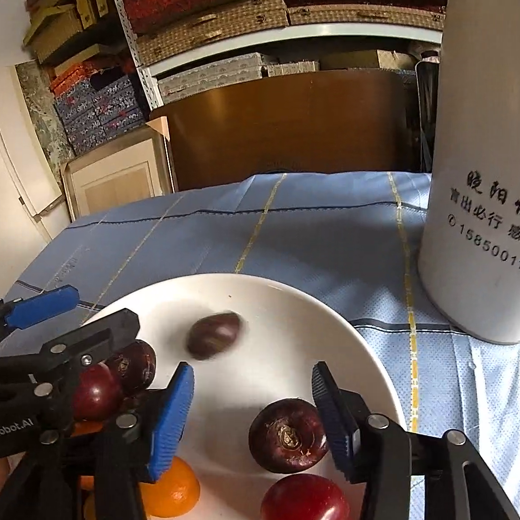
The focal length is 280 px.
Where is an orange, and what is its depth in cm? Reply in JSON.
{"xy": [172, 490], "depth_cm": 10.4}
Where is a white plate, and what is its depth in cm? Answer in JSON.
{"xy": [298, 314], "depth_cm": 17.6}
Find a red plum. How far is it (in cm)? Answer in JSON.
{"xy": [304, 510], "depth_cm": 8.4}
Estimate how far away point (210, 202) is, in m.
0.371
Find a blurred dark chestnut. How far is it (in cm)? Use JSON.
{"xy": [214, 335], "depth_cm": 17.7}
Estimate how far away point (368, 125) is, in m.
0.705
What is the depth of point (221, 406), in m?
0.166
